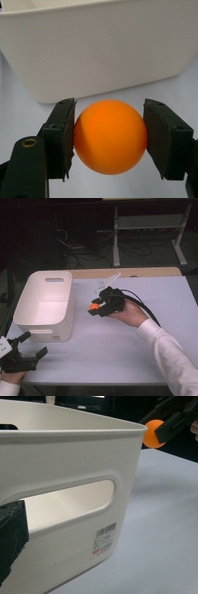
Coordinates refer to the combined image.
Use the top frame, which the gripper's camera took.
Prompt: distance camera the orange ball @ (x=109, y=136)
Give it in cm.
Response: 8.2 centimeters

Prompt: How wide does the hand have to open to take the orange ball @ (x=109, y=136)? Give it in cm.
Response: 3.6 centimeters

